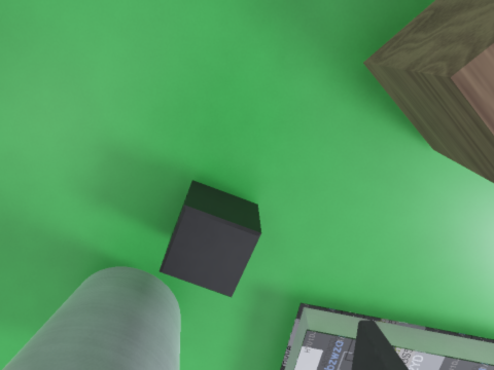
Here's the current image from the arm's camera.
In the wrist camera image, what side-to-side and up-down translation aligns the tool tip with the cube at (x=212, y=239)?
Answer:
Right 0.9 cm; up 0.5 cm
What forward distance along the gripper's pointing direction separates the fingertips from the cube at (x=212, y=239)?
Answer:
~5.3 cm
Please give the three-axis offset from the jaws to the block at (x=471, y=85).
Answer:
Right 6.8 cm; up 6.2 cm; forward 1.1 cm
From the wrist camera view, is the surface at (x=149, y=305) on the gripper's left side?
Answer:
Yes
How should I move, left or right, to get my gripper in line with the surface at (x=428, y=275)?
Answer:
Right
